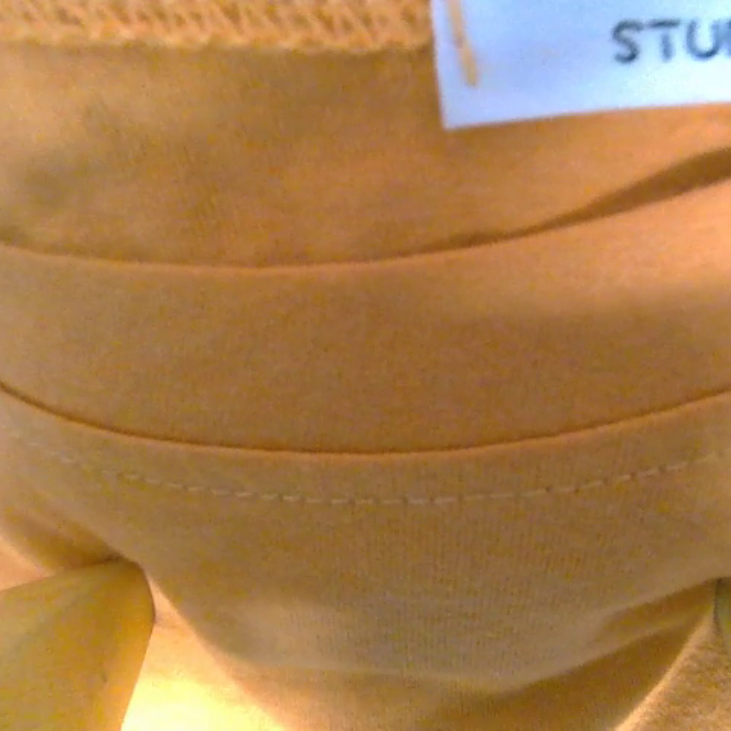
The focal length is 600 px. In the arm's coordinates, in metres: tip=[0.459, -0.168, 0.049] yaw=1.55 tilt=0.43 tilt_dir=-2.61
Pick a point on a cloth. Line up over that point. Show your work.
Cloth: pixel (414, 351)
Going straight down, the gripper lands at: (430, 583)
Error right in the image ≈ 0.004 m
Error up in the image ≈ 0.038 m
Image right, in the arm's axes = (cos(yaw), sin(yaw)) = (cos(1.55), sin(1.55)) = (0.021, 1.000)
Image up, in the arm's axes = (-sin(yaw), cos(yaw)) = (-1.000, 0.021)
Move = error right * image right + error up * image up = 0.004 * (0.021, 1.000) + 0.038 * (-1.000, 0.021) = (-0.038, 0.005) m
Goal = tip + move = (0.459, -0.168) + (-0.038, 0.005) = (0.421, -0.163) m
Distance to move = sqrt((-0.038)^2 + 0.005^2) = 0.038 m
Already lined up (within 0.02 m)? 0.038 >= 0.02, so no
